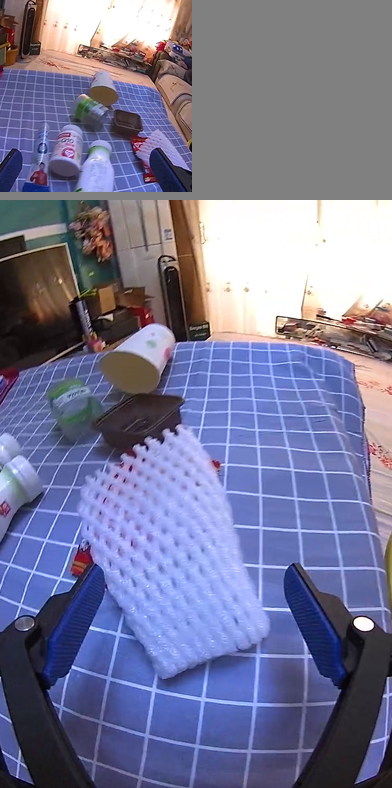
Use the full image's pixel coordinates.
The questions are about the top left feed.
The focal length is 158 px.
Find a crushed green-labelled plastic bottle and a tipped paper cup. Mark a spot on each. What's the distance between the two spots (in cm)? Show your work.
Crushed green-labelled plastic bottle: pixel (89, 109), depth ≈ 32.7 cm
Tipped paper cup: pixel (102, 89), depth ≈ 39.2 cm
Difference across the image ≈ 6.2 cm
Depth difference = 39.2 − 32.7 = 6.5 cm
Straight-line distance = √(difference across the image² + depth difference²) = √(6.2² + 6.5²) = 9.0 cm
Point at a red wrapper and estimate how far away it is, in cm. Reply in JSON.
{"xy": [143, 164], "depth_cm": 29.0}
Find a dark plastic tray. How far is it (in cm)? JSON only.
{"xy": [127, 122], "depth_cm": 35.4}
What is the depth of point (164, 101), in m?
1.822
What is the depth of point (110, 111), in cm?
41.3
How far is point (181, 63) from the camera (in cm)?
201.8
